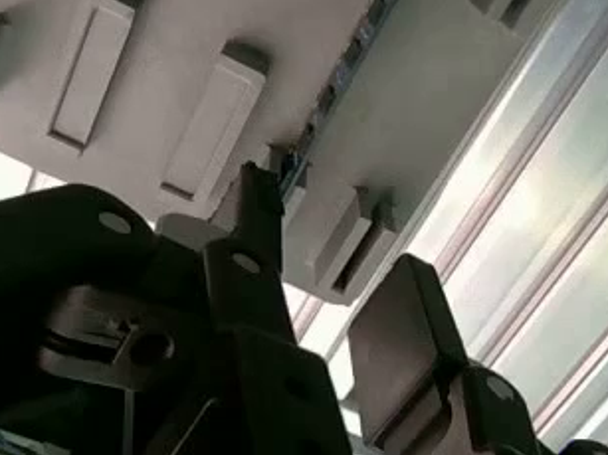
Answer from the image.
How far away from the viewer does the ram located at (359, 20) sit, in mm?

Roughly 268 millimetres from the viewpoint.

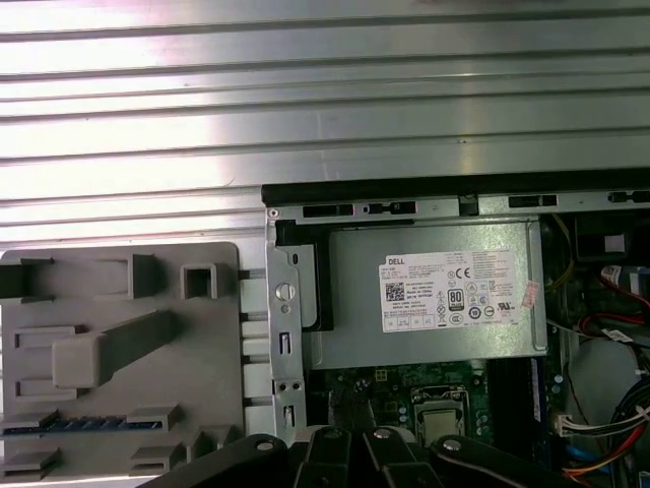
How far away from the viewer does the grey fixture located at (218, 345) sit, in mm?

Roughly 371 millimetres from the viewpoint.

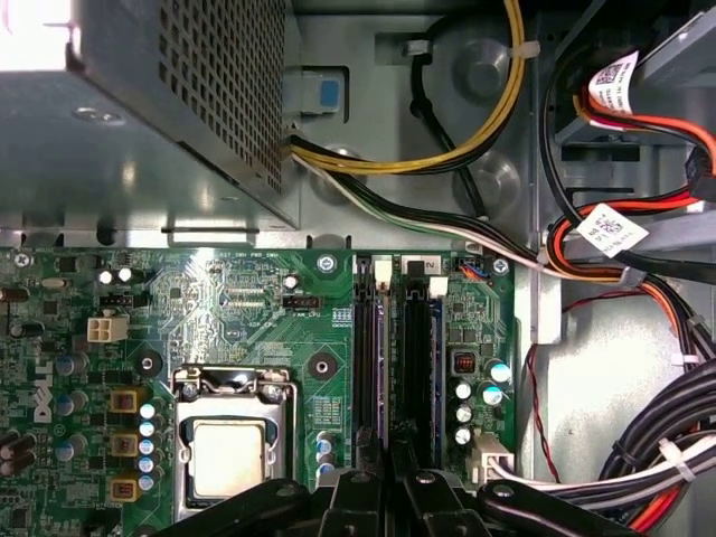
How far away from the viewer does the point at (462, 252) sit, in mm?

Roughly 185 millimetres from the viewpoint.

